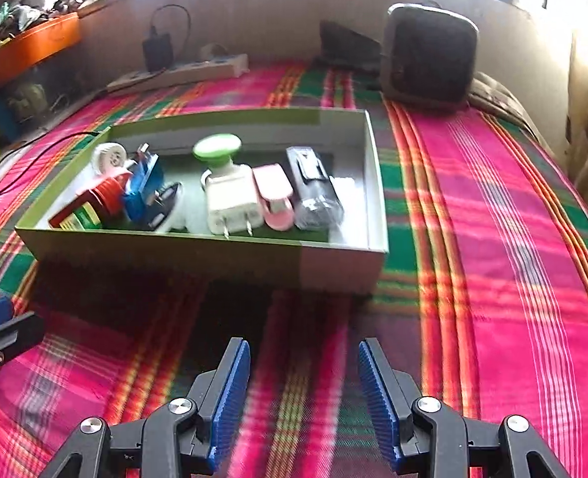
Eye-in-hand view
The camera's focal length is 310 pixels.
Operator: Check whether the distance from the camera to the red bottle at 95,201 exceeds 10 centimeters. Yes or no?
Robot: Yes.
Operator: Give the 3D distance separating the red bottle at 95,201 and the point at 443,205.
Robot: Estimated: 24.1 centimeters.
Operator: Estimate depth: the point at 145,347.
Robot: It's about 13.6 centimeters away.
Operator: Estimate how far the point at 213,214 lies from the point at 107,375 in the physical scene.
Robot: About 10.7 centimeters, straight-line.
